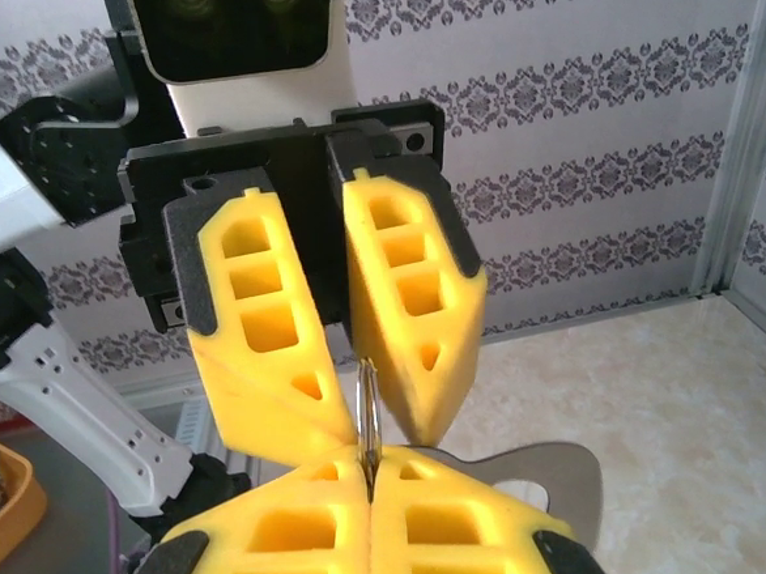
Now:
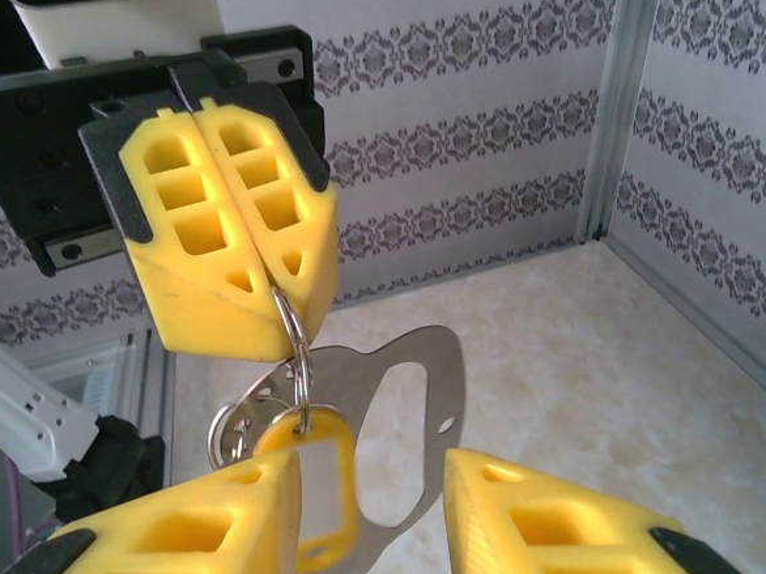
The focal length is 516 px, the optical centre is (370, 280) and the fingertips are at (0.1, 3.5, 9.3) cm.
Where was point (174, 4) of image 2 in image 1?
[309, 79]
